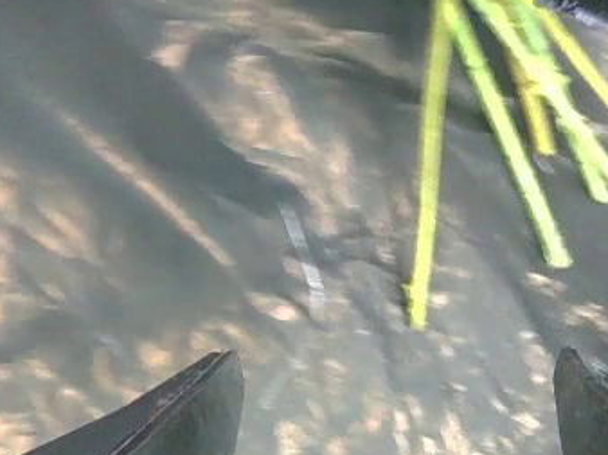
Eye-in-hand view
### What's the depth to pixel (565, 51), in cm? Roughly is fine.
26 cm

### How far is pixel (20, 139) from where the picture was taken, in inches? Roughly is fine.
9 in

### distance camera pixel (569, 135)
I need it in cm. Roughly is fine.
28 cm

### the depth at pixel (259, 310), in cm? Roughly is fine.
25 cm

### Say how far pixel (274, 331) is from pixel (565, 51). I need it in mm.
151 mm

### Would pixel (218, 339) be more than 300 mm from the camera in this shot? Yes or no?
No

